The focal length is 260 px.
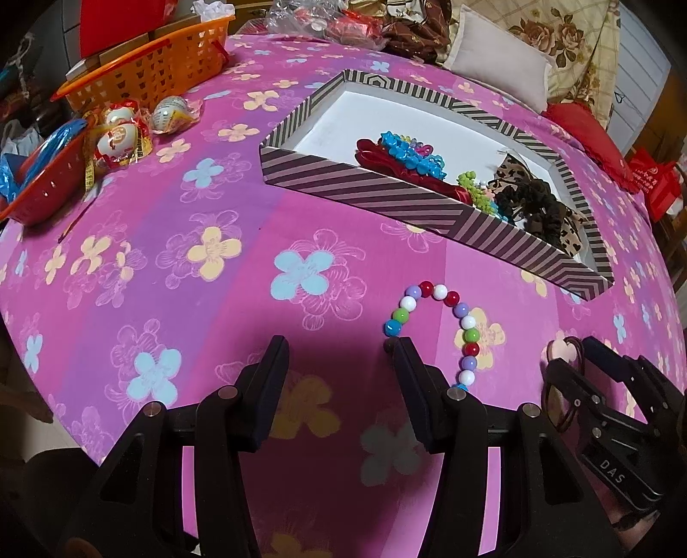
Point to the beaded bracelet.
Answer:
(434, 326)

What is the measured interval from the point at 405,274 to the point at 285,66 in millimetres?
448

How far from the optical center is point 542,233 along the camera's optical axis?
18.1 centimetres

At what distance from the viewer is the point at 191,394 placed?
0.383 ft

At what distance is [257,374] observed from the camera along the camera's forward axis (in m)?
0.088

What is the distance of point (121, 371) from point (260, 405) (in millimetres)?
116

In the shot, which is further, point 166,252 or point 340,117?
point 340,117

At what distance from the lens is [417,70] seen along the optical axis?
0.431 m

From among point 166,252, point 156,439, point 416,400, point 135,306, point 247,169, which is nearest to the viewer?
point 156,439

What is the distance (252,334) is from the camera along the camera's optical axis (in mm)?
138

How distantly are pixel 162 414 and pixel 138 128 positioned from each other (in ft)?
0.988

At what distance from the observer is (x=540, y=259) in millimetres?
163

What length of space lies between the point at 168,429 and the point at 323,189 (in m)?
0.171

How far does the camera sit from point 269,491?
0.098 meters

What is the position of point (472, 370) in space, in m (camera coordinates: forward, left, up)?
(0.133, -0.076, -0.051)

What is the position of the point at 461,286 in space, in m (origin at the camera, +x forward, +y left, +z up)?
(0.167, -0.083, -0.003)

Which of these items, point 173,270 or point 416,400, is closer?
point 416,400

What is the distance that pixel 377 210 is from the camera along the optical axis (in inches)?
7.29
